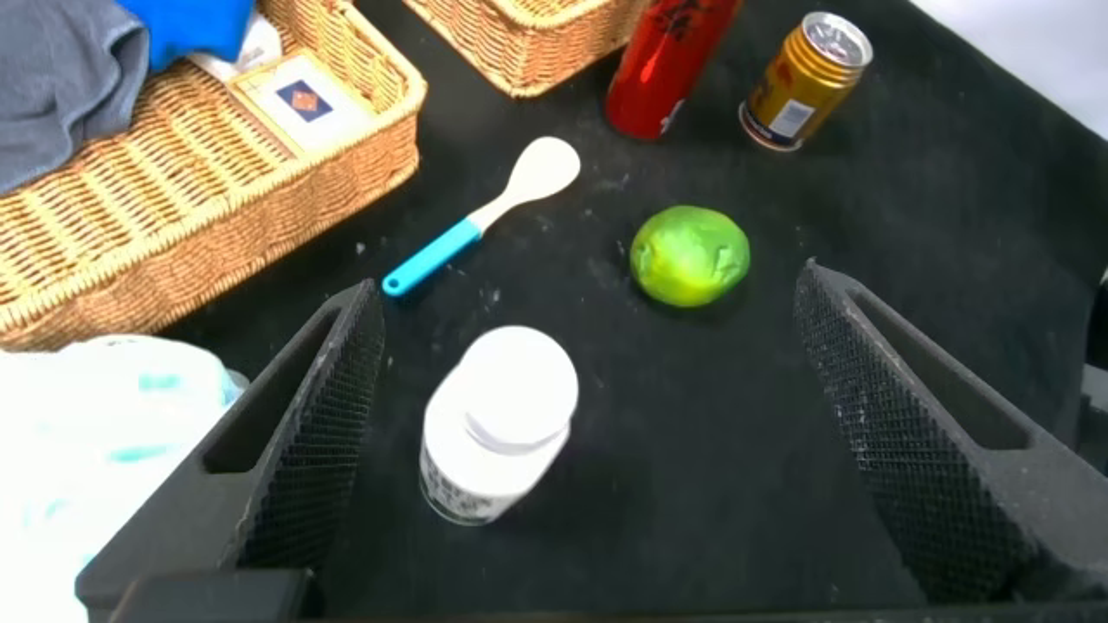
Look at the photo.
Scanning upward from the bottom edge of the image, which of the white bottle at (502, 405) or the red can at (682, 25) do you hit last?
the red can
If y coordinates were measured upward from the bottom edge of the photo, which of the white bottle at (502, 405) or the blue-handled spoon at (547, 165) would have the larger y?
the blue-handled spoon
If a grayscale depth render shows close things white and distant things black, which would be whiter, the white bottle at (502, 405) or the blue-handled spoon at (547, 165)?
the white bottle
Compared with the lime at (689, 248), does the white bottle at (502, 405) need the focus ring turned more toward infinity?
no
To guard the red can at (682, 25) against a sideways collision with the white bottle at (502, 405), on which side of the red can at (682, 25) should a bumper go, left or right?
left
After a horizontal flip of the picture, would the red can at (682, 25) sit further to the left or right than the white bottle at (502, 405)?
left
